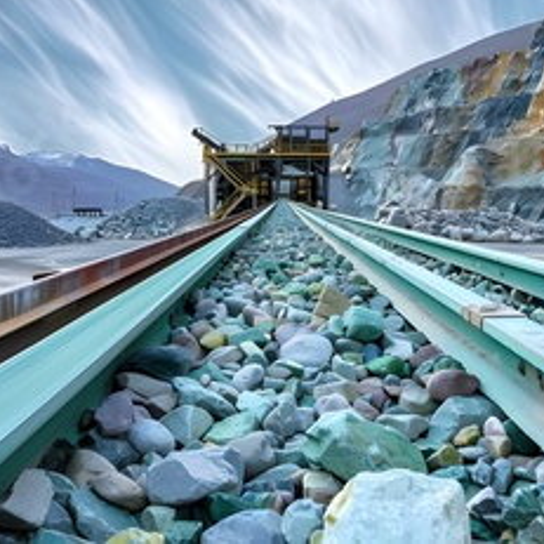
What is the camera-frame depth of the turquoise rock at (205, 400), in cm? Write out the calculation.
Opposite edges: (173, 387), (236, 410)
Physical size across the view ≈ 17.7 cm
Size in pixels = √((236 - 173)² + (410 - 387)²) = 67 px
Focal length ≈ 640 px
Distance = focal length × physical size / size in pixels = 640 × 17.7 / 67 = 169.1 cm
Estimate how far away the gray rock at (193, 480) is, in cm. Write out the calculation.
Opposite edges: (144, 485), (244, 466)
Physical size across the view ≈ 19.0 cm
Size in pixels = √((244 - 144)² + (485 - 466)²) = 102 px
Distance = focal length × physical size / size in pixels = 640 × 19.0 / 102 = 119.2 cm
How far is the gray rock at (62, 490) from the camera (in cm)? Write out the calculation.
Opposite edges: (45, 471), (70, 500)
Physical size across the view ≈ 6.9 cm
Size in pixels = √((70 - 45)² + (500 - 471)²) = 38 px
Distance = focal length × physical size / size in pixels = 640 × 6.9 / 38 = 116.2 cm
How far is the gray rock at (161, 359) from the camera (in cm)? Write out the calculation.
Opposite edges: (118, 365), (194, 365)
Physical size across the view ≈ 22.1 cm
Size in pixels = 194 - 118 = 76 px
Distance = focal length × physical size / size in pixels = 640 × 22.1 / 76 = 186.1 cm
